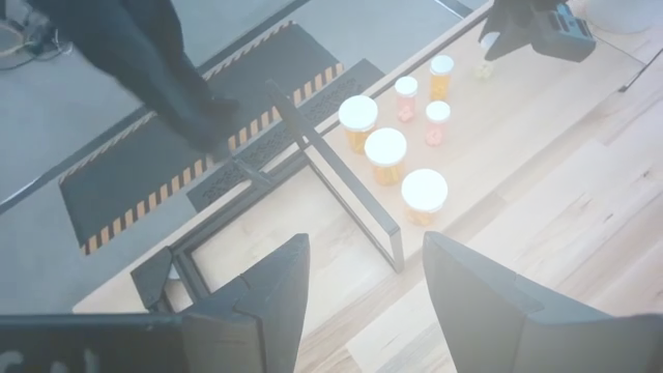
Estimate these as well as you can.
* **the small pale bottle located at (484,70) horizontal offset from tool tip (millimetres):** right by 189
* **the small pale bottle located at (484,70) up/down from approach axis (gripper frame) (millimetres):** up by 53
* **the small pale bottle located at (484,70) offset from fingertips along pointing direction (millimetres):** 378
